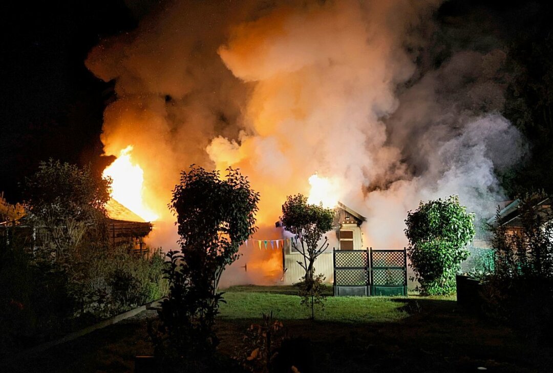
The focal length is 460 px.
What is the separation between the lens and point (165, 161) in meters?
36.4

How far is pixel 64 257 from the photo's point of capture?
12664 mm

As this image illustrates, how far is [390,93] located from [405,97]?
1.85 m

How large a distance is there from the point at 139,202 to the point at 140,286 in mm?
22371

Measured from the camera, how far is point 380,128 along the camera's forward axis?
1323 inches

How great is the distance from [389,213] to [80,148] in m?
28.9

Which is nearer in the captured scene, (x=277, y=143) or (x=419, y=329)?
(x=419, y=329)

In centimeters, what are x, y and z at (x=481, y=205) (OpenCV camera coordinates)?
(1340, 122, 2975)

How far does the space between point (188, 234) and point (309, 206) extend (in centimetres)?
900

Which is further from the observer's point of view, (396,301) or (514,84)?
(514,84)

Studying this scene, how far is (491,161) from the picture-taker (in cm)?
3138

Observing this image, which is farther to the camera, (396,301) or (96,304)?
(396,301)

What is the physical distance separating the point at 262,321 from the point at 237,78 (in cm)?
2687

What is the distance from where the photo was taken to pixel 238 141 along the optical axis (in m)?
37.4

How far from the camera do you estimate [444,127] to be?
3284cm

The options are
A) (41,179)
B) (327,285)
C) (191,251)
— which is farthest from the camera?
(327,285)

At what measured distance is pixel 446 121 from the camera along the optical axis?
3281 centimetres

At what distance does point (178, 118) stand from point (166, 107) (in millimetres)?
1300

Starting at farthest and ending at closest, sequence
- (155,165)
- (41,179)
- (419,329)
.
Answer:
(155,165) > (41,179) > (419,329)

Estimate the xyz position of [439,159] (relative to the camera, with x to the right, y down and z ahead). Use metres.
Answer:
(11.67, -1.93, 32.69)

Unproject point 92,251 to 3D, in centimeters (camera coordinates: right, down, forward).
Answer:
(-576, 203, 1424)

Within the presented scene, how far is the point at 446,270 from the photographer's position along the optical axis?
17.7 metres

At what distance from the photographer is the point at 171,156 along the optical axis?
36.9 meters
